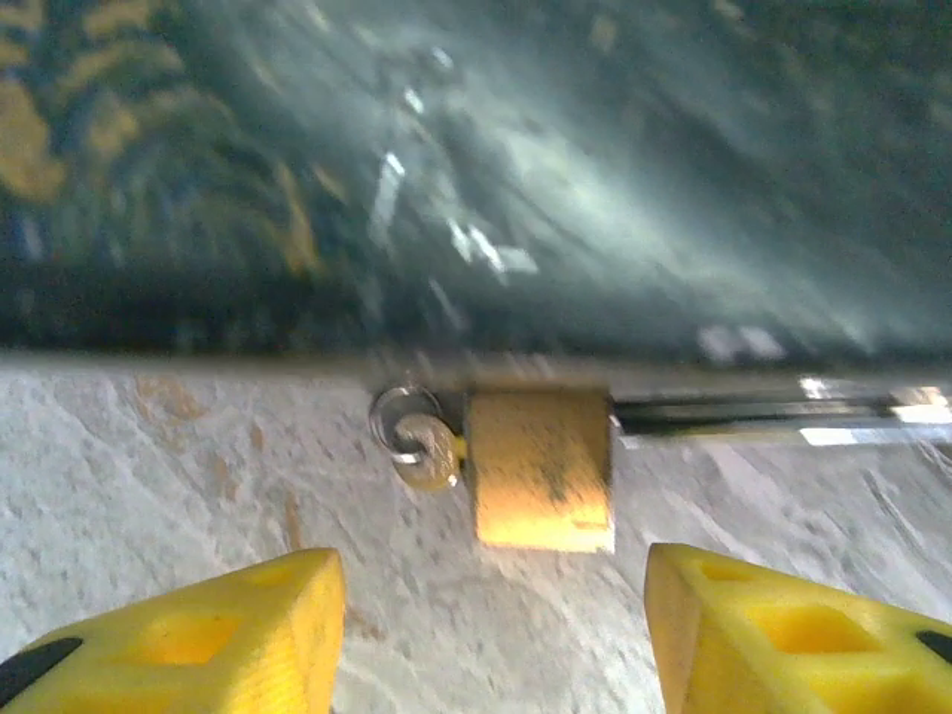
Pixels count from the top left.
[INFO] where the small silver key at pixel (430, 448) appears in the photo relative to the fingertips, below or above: above
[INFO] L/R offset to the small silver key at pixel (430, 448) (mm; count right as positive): -12
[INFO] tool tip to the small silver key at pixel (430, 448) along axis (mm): 28
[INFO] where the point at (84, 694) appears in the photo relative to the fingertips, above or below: below
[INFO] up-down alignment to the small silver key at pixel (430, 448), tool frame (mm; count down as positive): -6
